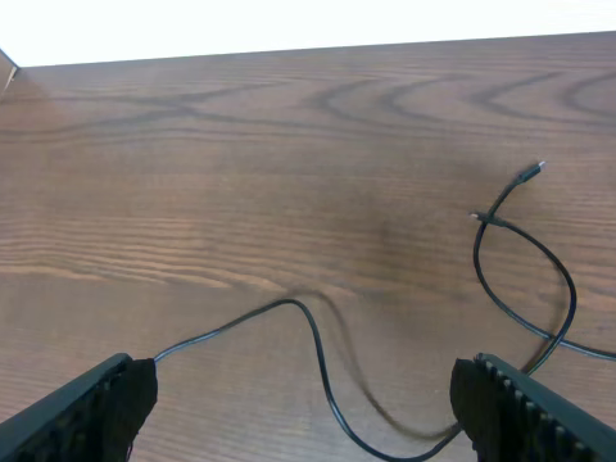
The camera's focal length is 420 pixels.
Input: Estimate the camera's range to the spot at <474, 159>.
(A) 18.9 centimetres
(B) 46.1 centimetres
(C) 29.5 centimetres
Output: (B) 46.1 centimetres
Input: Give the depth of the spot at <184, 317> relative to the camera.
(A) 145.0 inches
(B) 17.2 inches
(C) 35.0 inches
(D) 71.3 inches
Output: (B) 17.2 inches
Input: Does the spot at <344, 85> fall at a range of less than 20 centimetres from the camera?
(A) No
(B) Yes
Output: (A) No
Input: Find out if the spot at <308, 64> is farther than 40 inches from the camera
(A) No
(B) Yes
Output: (A) No
